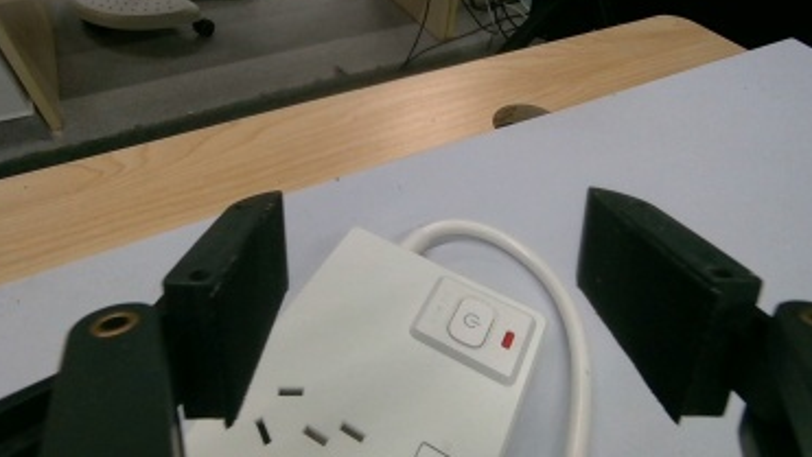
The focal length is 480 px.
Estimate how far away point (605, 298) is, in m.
0.095
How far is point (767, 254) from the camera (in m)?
0.228
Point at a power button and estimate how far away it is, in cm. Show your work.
Location: (471, 322)
Endpoints: (456, 314), (487, 329)
Span in pixels = √((487 - 456)² + (329 - 314)²) = 34 px
Real span ≈ 1.2 cm
Distance from the camera = focal length · real span / span in pixels = 480 · 1.2 / 34 = 16.9 cm
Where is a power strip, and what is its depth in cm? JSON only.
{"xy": [395, 375], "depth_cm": 15.6}
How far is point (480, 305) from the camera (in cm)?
17.2
